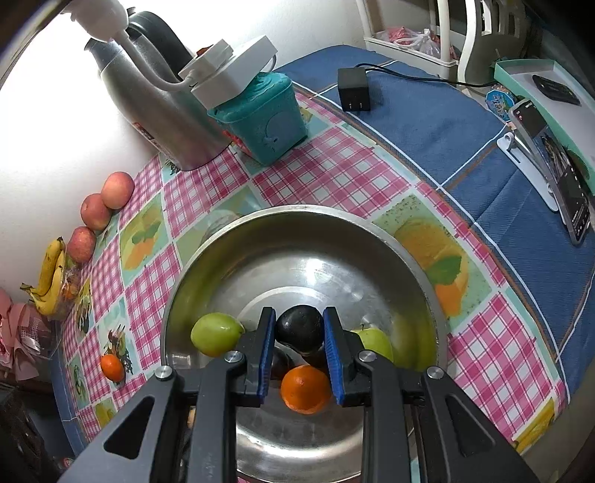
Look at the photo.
What distance separates the spot at pixel <110, 213> from the camera?

roughly 34.9 cm

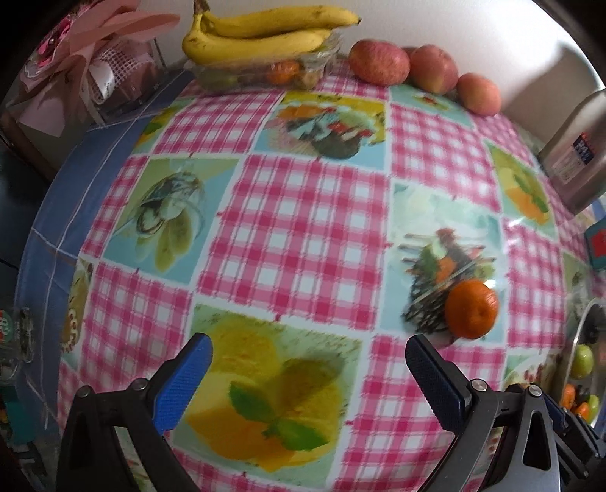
What distance separates the spot at pixel <136, 246> from the camera?

roughly 15.9 cm

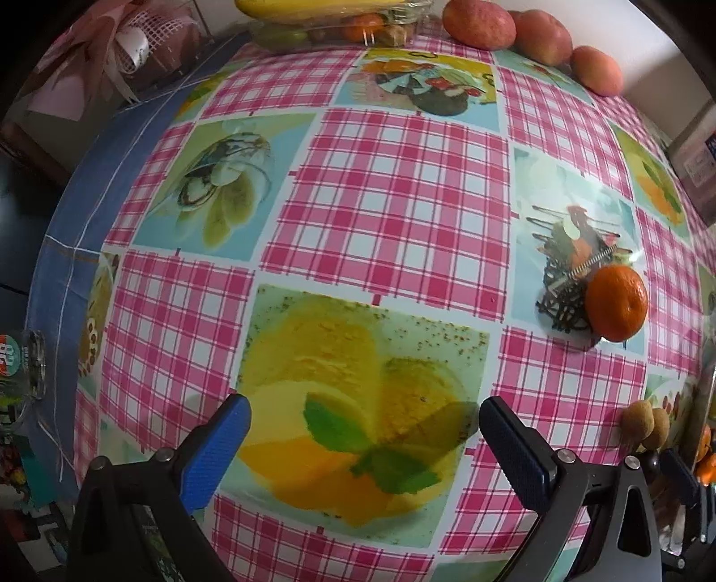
What distance separates the spot at pixel <266, 425> from the camera?

roughly 11.7 cm

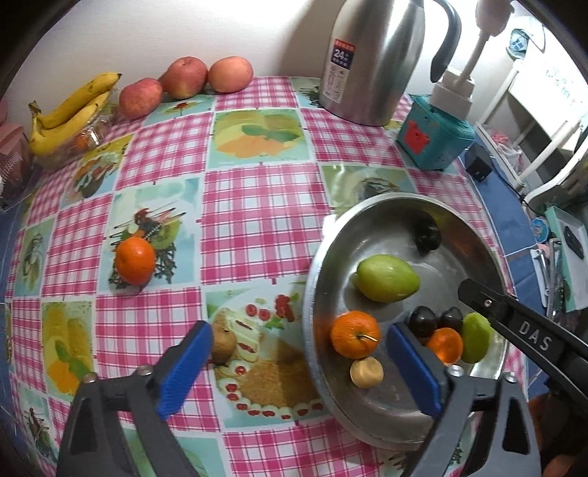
What distance separates the spot at pixel <148, 261> from the camera?

roughly 15.3 cm

